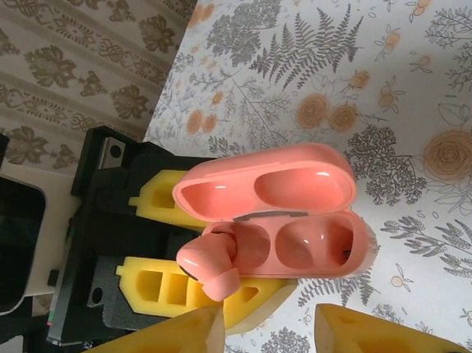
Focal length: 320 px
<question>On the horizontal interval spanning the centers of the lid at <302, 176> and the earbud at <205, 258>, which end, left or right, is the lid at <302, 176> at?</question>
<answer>right</answer>
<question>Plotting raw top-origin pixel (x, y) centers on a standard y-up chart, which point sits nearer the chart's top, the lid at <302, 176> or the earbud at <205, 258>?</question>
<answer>the earbud</answer>
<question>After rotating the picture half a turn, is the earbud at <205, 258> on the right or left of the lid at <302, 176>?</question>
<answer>right</answer>
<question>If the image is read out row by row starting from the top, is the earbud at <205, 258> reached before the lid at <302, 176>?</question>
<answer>no</answer>
